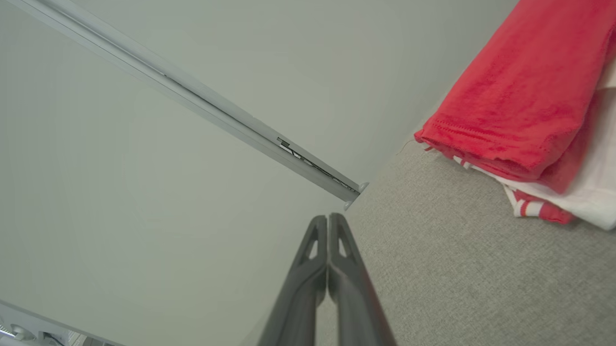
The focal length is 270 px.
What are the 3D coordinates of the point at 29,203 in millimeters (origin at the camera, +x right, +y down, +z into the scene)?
(-794, 87, 783)

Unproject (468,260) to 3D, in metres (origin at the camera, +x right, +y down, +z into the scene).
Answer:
(0.114, 0.062, 0.182)

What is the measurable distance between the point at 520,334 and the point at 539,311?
0.052 feet

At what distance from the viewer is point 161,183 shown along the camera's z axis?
766 millimetres

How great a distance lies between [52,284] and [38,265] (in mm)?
79

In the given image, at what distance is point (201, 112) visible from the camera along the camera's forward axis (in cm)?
69.9

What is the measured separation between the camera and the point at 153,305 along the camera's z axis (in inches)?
36.53

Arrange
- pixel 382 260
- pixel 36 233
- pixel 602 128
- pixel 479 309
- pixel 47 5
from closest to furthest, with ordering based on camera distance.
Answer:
pixel 602 128
pixel 479 309
pixel 382 260
pixel 47 5
pixel 36 233

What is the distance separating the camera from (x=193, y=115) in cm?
70.1

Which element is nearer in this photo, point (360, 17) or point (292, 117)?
point (360, 17)

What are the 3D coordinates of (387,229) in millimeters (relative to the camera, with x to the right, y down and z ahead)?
(87, 62, 291)

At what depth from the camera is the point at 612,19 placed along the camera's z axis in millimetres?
124

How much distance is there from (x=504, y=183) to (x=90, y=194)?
95.3 centimetres

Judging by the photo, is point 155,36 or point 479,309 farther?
point 155,36

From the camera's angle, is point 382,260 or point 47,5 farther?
point 47,5

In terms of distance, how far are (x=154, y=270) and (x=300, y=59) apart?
78.1 centimetres

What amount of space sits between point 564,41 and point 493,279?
0.477ft

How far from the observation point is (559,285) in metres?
0.127

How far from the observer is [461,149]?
204 millimetres

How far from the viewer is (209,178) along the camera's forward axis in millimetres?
761

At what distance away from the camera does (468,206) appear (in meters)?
0.211

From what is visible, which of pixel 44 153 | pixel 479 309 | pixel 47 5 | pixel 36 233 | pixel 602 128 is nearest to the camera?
pixel 602 128

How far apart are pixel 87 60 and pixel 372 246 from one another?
0.749 meters
